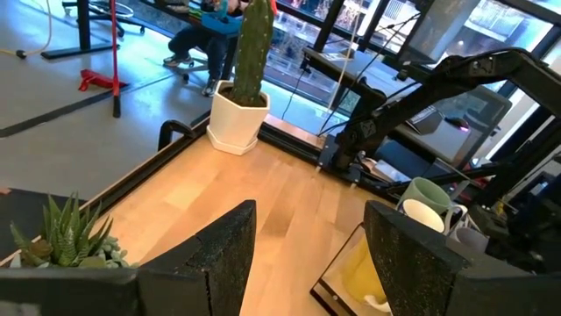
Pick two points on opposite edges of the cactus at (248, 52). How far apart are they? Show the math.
True size ≈ 6.2 cm
Endpoints: (237, 51), (266, 54)
Size in the image = √((266 − 237)² + (54 − 51)²) = 29 px
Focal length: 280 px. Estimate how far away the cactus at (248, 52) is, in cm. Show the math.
Depth = focal length × true size ÷ size in the image = 280 × 6.2 ÷ 29 = 59.9 cm
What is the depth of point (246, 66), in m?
0.618
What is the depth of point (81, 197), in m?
1.439
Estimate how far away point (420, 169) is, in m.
1.166
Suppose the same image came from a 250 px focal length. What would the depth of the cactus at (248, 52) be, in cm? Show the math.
Depth = focal length × true size ÷ size in the image = 250 × 6.2 ÷ 29 = 53.4 cm
